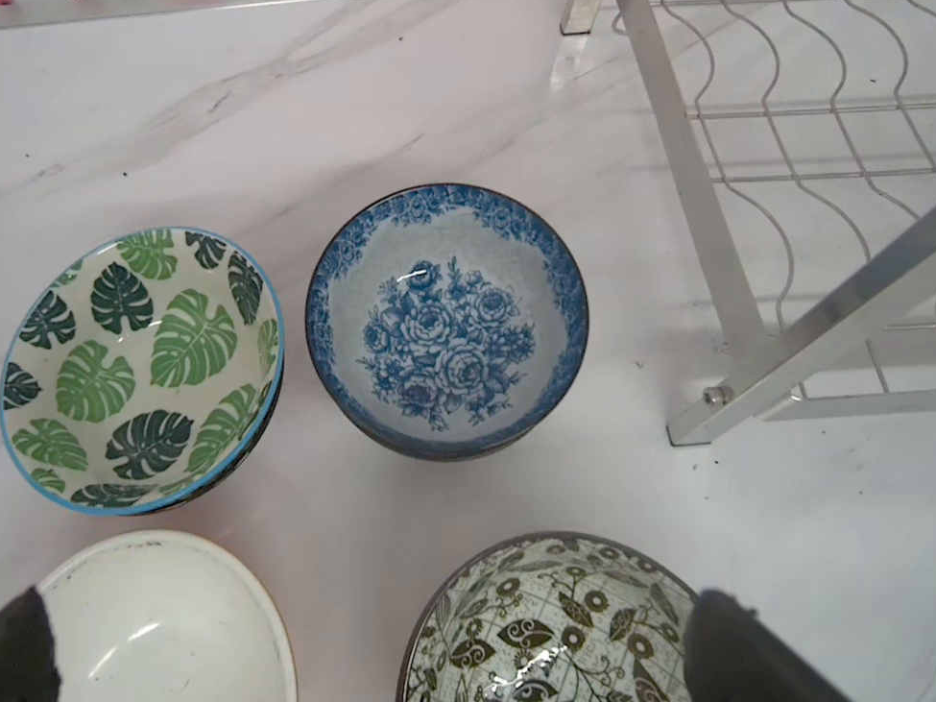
Distance the end effector must still advance to draw even with the leaf bowl located at (140, 381)? roughly 0.192 meters
How distant is the blue floral bowl located at (447, 321) from the gripper fingertips? roughly 0.224 meters
left or right of the gripper, the leaf bowl located at (140, 381)? left
